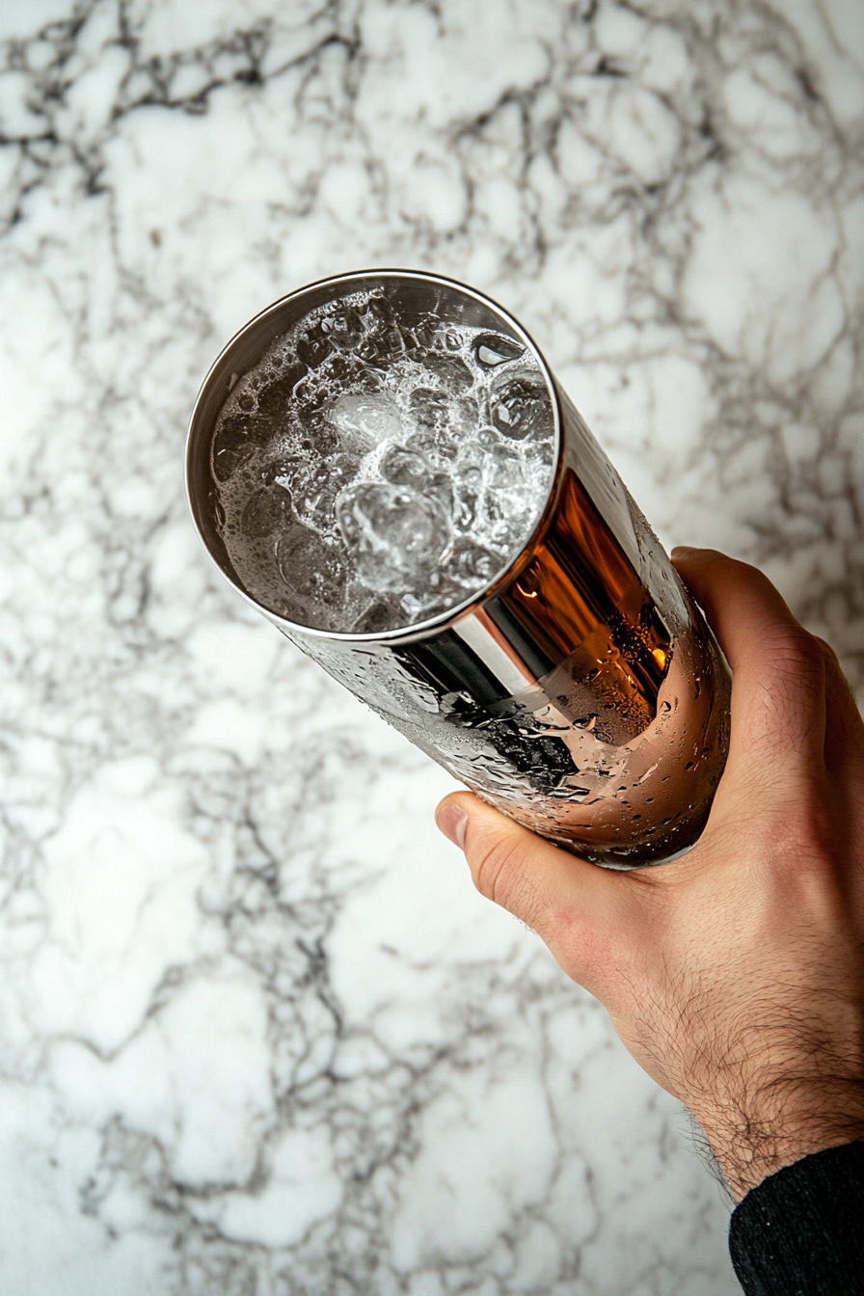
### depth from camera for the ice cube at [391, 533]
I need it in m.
0.325 metres

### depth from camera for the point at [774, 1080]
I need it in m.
0.361 metres

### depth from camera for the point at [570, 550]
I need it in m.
0.292 metres

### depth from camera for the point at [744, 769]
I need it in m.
0.386 metres

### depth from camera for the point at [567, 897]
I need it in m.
0.396 metres

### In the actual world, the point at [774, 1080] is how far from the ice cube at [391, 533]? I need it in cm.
17.1 centimetres

